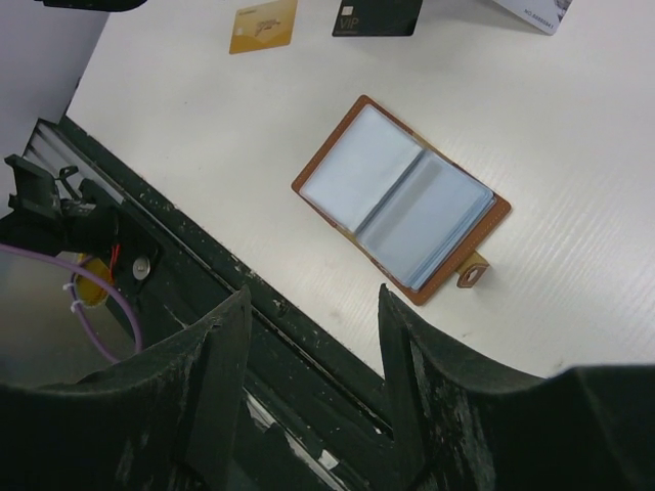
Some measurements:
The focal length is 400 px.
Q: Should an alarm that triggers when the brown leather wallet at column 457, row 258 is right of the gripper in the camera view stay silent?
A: no
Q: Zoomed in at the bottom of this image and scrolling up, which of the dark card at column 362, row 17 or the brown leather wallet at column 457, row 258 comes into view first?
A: the brown leather wallet
